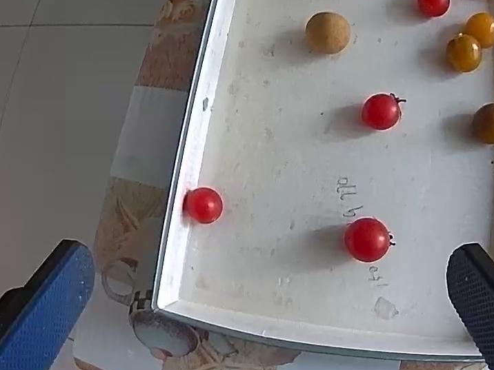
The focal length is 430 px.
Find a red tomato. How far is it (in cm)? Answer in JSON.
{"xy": [366, 237], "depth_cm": 20.0}
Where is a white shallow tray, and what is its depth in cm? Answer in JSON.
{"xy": [273, 131], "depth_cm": 24.4}
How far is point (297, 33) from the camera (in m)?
0.260
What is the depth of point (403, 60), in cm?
24.3
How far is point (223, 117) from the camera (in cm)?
25.2
